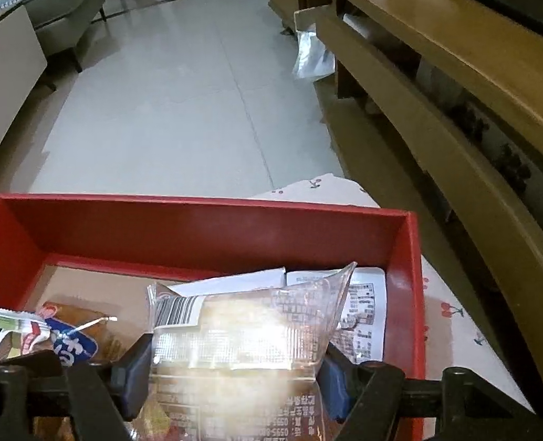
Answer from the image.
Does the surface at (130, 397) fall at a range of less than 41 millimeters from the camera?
No.
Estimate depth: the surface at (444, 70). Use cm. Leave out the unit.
25.3
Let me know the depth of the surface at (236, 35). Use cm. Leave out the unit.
141.7
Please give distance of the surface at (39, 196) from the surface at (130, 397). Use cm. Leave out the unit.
20.3
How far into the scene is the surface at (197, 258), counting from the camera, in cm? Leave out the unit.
25.1
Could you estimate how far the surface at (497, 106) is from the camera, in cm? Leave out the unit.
20.9
